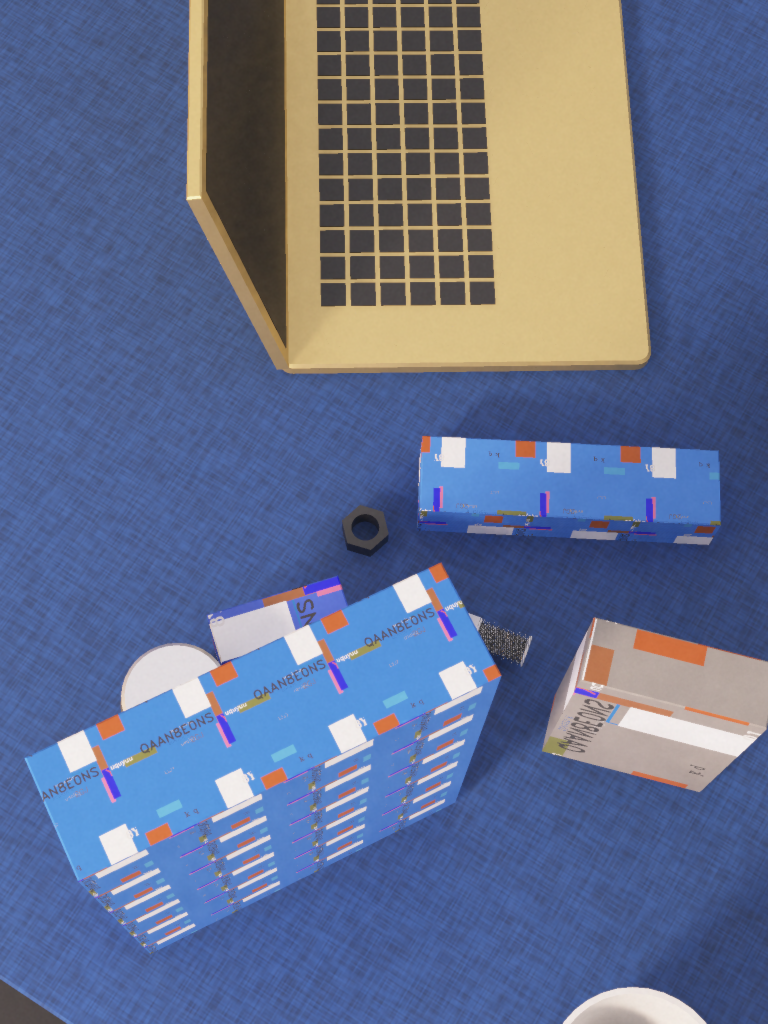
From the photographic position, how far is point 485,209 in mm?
1120

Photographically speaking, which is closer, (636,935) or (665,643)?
(665,643)

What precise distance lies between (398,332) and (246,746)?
43.7cm

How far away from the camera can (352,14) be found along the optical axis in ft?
3.833

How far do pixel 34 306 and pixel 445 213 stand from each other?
271 millimetres

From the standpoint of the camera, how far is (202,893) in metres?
0.864

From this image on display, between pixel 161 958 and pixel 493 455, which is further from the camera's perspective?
pixel 493 455

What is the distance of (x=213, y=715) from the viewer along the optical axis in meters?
0.715

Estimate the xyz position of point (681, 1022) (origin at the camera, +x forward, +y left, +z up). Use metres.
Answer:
(0.883, -0.152, -0.261)

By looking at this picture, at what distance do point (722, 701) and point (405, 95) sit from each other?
497 millimetres

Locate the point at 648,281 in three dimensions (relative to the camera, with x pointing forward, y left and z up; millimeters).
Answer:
(1120, -172, 150)

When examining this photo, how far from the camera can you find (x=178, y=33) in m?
1.175

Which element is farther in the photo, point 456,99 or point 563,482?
point 456,99

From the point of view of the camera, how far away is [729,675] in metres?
0.859

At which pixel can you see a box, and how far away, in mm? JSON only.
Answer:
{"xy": [657, 705], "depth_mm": 861}

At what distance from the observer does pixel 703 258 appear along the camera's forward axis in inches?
44.36

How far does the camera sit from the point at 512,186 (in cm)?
112.7

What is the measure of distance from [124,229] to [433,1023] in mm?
533
